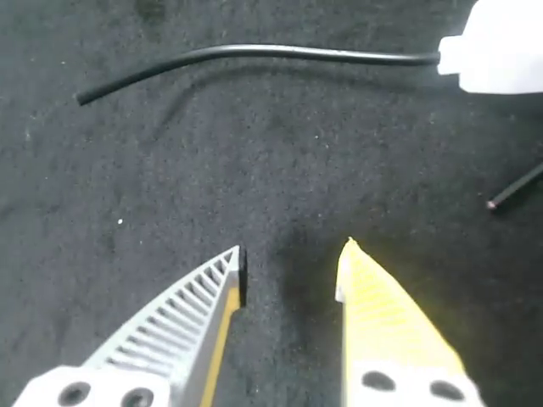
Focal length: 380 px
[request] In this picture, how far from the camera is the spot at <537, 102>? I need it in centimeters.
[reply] Approximately 12.4 cm.
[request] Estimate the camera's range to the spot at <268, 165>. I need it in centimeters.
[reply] Approximately 14.4 cm.
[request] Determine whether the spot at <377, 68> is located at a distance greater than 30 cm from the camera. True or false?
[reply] False.
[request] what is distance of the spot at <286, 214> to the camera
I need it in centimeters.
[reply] Approximately 14.0 cm.
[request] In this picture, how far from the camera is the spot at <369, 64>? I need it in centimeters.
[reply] Approximately 13.3 cm.
